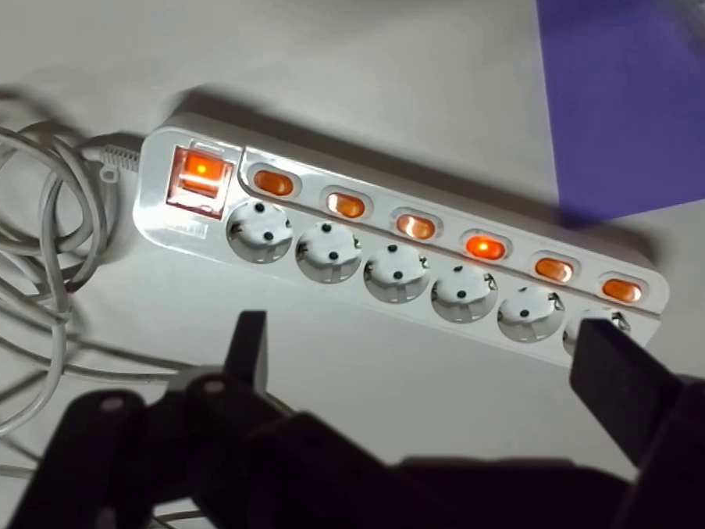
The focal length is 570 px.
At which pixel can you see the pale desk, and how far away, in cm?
(345,360), 41.5 cm

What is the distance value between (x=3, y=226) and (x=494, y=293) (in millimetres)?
324

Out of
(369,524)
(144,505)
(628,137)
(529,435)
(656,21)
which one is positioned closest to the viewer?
(369,524)

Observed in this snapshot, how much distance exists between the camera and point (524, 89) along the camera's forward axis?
13.02 inches

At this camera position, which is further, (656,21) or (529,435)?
(529,435)

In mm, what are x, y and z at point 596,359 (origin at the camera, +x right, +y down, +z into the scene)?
(63, 25, 153)

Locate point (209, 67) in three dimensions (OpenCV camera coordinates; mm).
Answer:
(-83, -114, 328)

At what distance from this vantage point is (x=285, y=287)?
0.39m

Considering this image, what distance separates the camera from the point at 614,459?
45.1 cm

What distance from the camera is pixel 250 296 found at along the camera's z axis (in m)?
0.39

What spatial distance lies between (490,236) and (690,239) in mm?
135

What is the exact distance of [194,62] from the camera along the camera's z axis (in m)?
0.33

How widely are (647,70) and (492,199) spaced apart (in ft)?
0.35

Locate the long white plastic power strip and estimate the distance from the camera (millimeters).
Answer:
(452, 234), 333 millimeters

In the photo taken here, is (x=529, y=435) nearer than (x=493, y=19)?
No

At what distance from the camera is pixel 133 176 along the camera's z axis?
35.1cm

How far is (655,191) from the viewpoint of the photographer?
0.35m

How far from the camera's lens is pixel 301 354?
413 mm

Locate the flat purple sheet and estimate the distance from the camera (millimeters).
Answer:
(632, 102), 332 millimeters

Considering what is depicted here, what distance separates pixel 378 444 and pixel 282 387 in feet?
0.30
